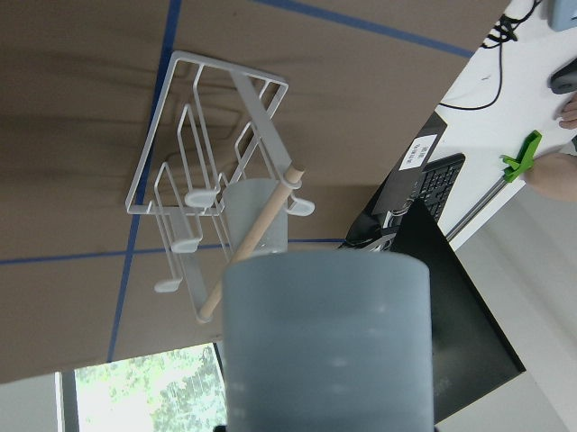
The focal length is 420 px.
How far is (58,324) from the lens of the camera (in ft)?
2.277

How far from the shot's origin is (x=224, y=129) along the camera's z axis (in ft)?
1.640

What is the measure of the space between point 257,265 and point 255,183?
324 mm

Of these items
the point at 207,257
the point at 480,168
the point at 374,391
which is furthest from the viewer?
the point at 480,168

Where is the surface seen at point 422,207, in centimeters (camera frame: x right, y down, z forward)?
(23.3, -1.3, 73.2)

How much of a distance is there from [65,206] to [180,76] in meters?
0.222

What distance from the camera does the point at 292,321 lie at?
0.116 metres

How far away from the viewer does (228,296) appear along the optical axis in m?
0.136

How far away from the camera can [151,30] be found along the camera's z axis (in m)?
0.380

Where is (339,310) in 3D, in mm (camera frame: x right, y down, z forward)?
(14, 26, 114)

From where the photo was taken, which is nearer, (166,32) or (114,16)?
(114,16)

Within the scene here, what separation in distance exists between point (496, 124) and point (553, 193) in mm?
336

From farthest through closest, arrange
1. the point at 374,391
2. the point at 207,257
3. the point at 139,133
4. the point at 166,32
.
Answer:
the point at 207,257, the point at 139,133, the point at 166,32, the point at 374,391

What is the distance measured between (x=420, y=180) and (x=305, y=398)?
0.872 metres

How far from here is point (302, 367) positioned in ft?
0.371

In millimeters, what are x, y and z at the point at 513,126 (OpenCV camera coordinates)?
(499, -197, 927)

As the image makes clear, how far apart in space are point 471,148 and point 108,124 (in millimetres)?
777

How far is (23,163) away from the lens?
43.7 cm

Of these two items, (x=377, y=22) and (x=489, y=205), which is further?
(x=489, y=205)

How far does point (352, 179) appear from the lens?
683mm

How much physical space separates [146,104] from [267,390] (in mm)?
388

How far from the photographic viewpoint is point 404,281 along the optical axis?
4.92 inches

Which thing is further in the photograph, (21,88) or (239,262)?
(21,88)
